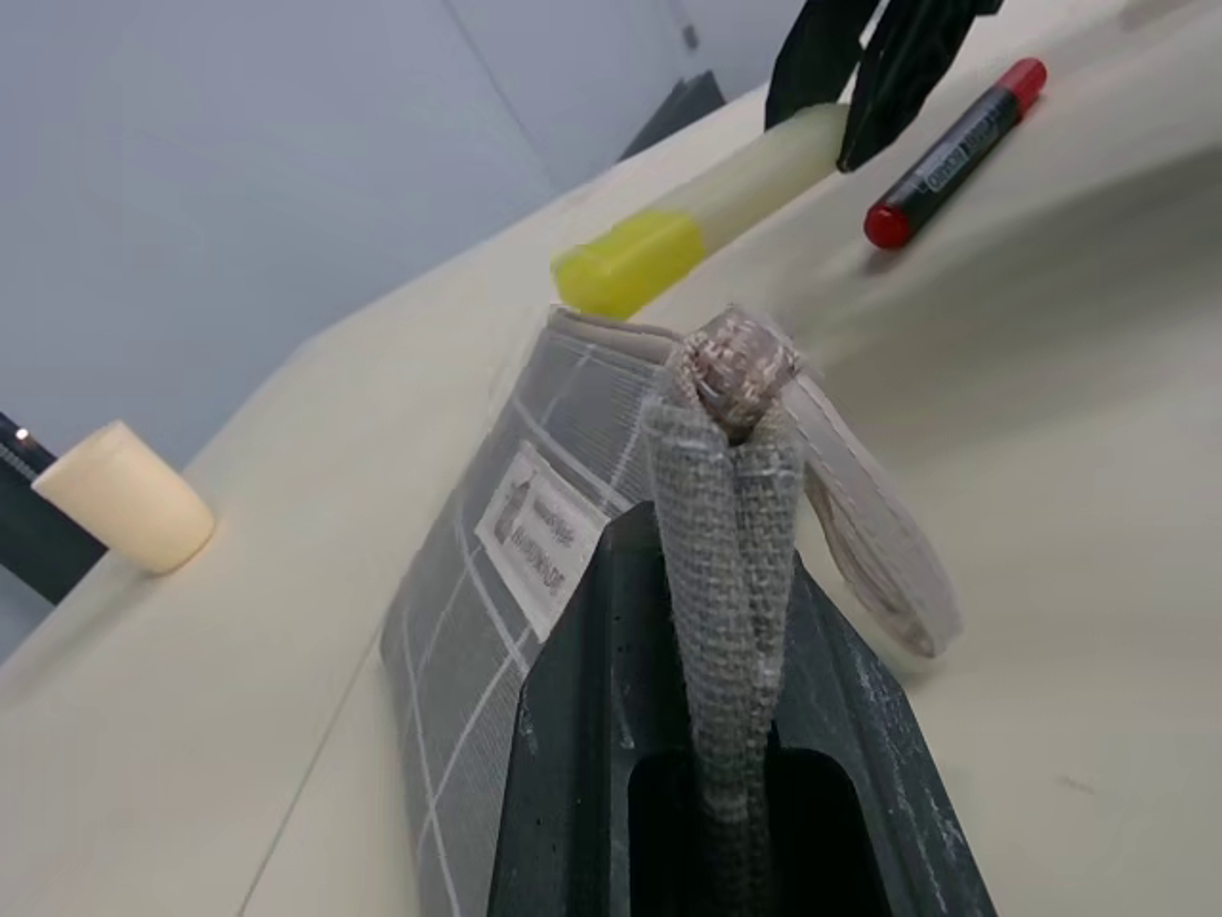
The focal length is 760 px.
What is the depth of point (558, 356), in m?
0.186
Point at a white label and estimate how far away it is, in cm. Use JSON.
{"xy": [543, 518], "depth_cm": 16.1}
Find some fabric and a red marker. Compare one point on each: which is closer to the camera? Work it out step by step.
Fabric: pixel (726, 514), depth ≈ 6.0 cm
Red marker: pixel (953, 155), depth ≈ 28.5 cm
Compare the depths: 6.0 < 28.5
Answer: fabric
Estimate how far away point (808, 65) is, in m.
0.237
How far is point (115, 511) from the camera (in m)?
0.442
